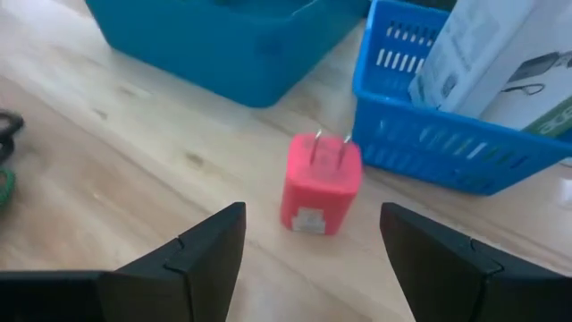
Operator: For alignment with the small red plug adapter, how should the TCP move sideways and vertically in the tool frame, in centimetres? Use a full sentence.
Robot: To center the small red plug adapter on the tool axis, the gripper moves 0.5cm to the right and 0.3cm up.
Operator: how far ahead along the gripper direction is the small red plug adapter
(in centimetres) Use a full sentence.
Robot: Projected onto the approach axis, the distance from the fingertips to the small red plug adapter comes to 2.0cm.
